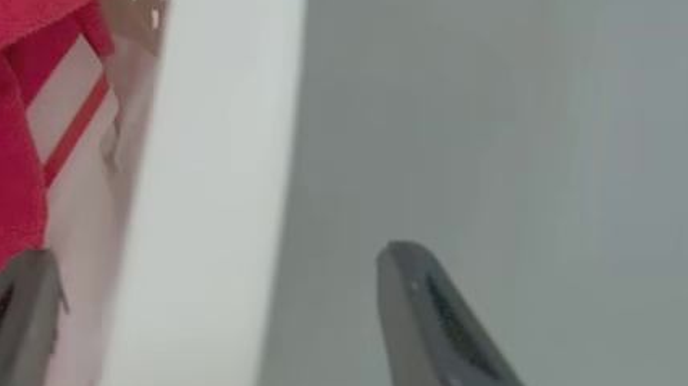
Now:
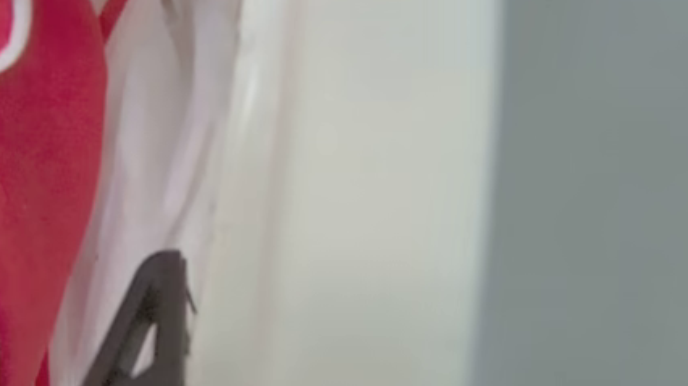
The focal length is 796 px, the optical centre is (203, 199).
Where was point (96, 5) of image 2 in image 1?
[41, 154]
